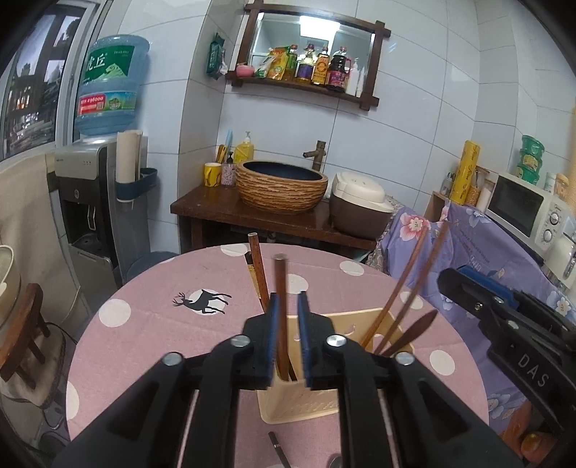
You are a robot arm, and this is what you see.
(1) Along the viewing direction, how far away is the spot at pixel (403, 176)? A rough figure will do.
Solution: 112 centimetres.
(2) How long would a straight line from the spot at pixel (172, 97) to the spot at pixel (333, 408) be? A rough figure will do.
Solution: 99 centimetres.
(3) Could you check which is nearer to the camera, the spot at pixel (130, 311) or the spot at pixel (172, 97)?
Solution: The spot at pixel (130, 311).
(4) Is the spot at pixel (333, 408) nearer to the point the photo was taken from than the spot at pixel (236, 233)? Yes or no?
Solution: Yes.
